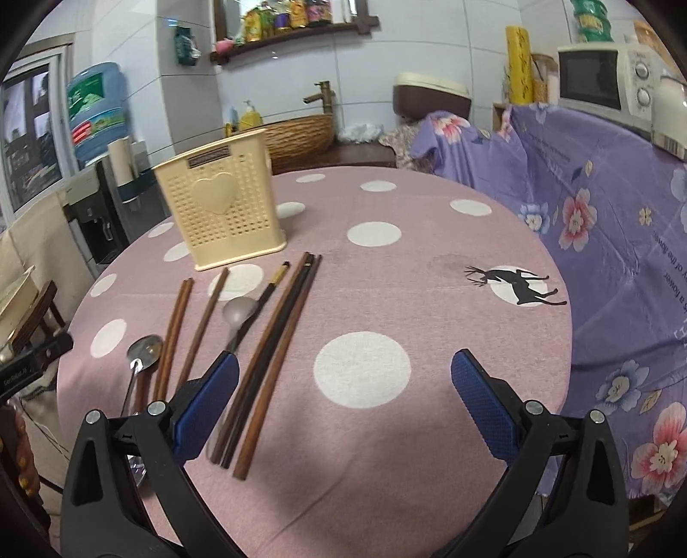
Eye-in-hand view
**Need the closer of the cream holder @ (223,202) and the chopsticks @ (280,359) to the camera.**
chopsticks

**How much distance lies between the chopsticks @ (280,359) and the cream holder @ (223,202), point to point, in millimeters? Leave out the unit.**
196

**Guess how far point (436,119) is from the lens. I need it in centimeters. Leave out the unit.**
63.6

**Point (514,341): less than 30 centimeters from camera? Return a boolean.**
True

